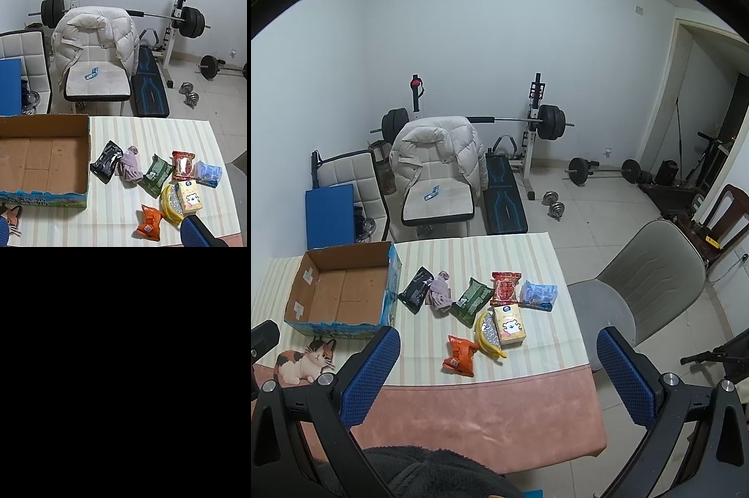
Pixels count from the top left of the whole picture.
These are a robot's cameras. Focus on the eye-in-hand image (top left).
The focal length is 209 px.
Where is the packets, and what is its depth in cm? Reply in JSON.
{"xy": [156, 177], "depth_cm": 59.9}
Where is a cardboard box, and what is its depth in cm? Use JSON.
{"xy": [32, 159], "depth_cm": 66.1}
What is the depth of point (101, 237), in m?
0.544
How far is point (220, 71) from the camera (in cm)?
224.4
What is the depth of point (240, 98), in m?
1.979
